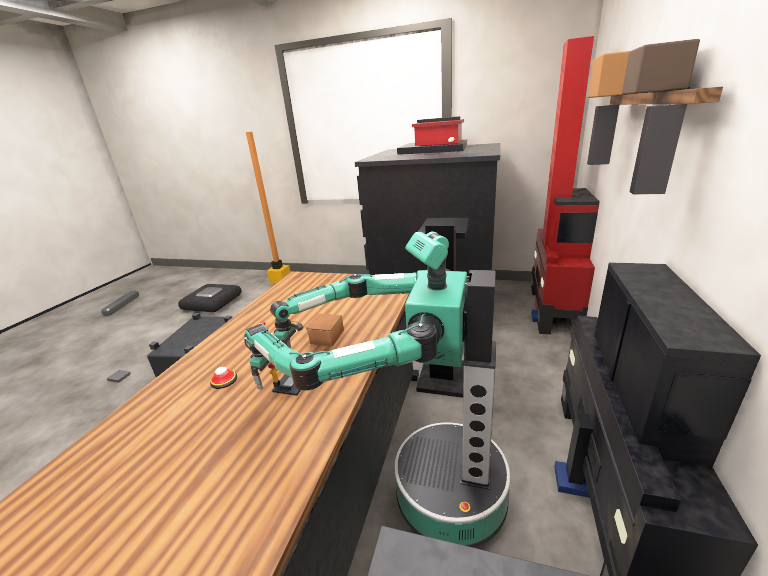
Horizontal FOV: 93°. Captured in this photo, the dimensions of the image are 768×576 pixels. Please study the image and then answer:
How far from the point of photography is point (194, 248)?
218.97 inches

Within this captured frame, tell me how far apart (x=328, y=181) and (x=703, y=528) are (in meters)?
4.27

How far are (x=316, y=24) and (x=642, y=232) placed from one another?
368.8cm

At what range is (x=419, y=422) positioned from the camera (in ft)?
8.17

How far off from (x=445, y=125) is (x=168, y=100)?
11.985 ft

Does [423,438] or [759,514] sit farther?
[423,438]

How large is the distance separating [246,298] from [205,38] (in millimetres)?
3011

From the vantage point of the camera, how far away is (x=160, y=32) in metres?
4.29

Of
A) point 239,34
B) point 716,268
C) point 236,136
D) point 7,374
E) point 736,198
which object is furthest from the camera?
point 236,136

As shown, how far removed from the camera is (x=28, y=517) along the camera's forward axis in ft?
3.72

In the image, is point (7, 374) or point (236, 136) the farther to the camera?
point (236, 136)

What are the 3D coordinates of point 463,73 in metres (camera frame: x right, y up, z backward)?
(0.789, 2.130, -3.645)

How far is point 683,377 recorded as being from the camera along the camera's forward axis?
1.21m

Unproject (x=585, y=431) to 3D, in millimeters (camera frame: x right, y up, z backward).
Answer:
(986, -702, -1797)

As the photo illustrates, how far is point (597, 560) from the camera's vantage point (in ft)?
5.47

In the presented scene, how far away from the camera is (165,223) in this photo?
5.51 metres

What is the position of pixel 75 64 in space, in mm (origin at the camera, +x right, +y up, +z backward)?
(-4069, 2948, -4841)

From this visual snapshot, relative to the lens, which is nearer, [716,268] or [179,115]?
[716,268]

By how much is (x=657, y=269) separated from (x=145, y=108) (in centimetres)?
579.6

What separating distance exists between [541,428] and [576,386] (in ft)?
1.34

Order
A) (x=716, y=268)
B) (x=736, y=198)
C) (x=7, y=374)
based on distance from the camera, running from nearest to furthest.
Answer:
(x=736, y=198)
(x=716, y=268)
(x=7, y=374)

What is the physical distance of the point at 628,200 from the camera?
230.2cm

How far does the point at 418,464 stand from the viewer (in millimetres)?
1882
